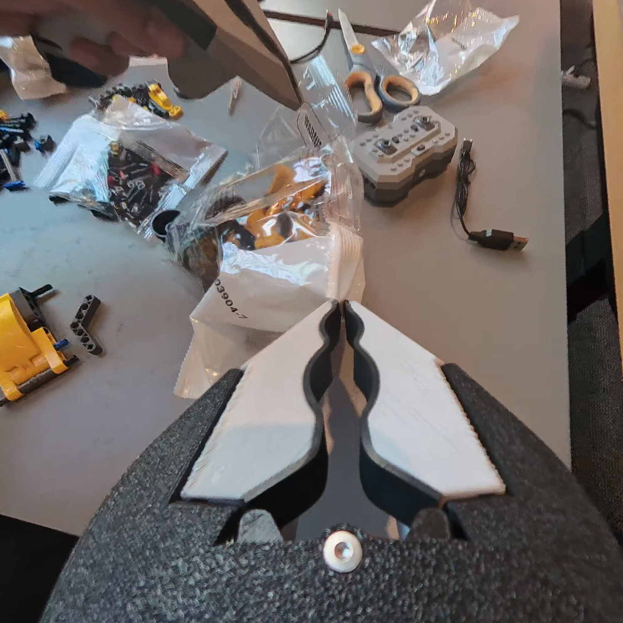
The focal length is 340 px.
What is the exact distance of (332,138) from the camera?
0.764ft

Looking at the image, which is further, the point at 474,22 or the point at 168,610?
the point at 474,22

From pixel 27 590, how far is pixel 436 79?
22.74 inches

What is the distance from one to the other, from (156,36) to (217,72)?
3.2 centimetres

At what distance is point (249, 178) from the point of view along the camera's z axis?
20.0 centimetres

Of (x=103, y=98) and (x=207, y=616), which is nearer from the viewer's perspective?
(x=207, y=616)

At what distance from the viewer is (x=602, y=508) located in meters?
0.715

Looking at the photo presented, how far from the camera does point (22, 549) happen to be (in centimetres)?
22.4

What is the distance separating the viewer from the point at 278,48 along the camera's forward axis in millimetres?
220

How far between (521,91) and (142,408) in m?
0.503

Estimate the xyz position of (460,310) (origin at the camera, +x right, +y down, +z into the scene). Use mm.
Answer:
(125, 1, 264)

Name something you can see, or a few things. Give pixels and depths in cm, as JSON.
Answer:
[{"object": "black L-shaped beam", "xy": [83, 322], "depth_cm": 28.0}]

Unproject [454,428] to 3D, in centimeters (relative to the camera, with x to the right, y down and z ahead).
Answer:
(3.4, 2.7, 7.2)

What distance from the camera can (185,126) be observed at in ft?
1.275

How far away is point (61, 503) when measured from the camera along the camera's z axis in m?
0.225

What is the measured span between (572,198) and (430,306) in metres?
1.284

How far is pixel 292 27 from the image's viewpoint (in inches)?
18.25
